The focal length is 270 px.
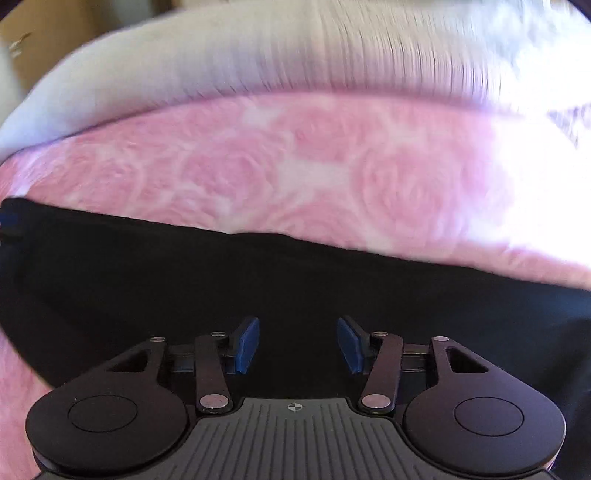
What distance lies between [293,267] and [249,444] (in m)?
0.188

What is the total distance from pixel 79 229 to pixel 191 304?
0.691ft

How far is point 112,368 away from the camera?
66 millimetres

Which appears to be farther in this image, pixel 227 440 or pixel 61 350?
pixel 61 350

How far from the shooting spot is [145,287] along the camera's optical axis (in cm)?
22.9

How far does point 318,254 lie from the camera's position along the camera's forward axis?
234mm

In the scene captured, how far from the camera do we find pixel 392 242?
235 mm

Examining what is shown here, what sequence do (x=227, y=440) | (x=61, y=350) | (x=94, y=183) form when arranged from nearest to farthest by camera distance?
1. (x=227, y=440)
2. (x=61, y=350)
3. (x=94, y=183)

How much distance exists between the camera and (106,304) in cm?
22.2

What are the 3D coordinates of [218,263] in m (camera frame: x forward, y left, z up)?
(0.236, 0.063, -0.008)

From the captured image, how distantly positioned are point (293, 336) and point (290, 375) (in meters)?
0.030

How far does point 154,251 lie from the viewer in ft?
0.817

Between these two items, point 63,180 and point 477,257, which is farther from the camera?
point 63,180

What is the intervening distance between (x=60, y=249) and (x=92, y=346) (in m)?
0.158

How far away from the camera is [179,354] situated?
0.274ft

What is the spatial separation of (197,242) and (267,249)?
6.8cm

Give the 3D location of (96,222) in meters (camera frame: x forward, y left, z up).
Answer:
(0.280, 0.240, 0.039)

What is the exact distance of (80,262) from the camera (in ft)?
0.827

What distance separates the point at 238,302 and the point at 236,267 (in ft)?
0.107

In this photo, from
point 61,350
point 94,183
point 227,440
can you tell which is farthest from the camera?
point 94,183

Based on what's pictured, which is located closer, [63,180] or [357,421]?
[357,421]

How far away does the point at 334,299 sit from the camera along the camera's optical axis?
21.1 centimetres

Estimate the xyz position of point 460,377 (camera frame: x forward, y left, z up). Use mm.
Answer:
(59, -47, -34)
